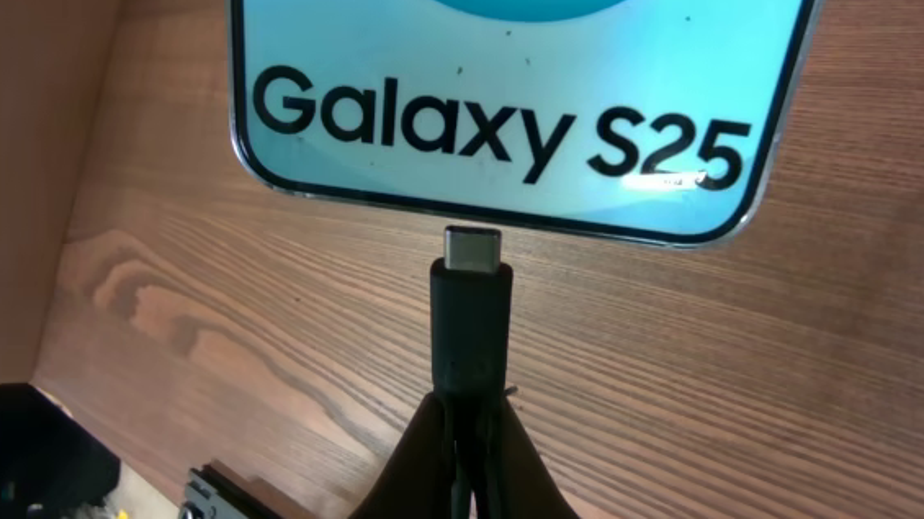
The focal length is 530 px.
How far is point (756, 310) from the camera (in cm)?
29.8
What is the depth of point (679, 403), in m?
0.311
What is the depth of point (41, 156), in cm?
68.7
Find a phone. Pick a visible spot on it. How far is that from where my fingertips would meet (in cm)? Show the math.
Where the fingertips would meet: pixel (466, 418), depth: about 9.5 cm
Phone: pixel (532, 77), depth: about 6.2 cm
Ahead = object depth - fingertip depth = 6.2 - 9.5 = -3.3 cm
Right of the fingertips: about 0.8 cm
Down from the fingertips: about -5.2 cm
Total distance = sqrt(ahead^2 + right^2 + down^2) = sqrt((-3.3)^2 + 0.8^2 + (-5.2)^2) = 6.2 cm
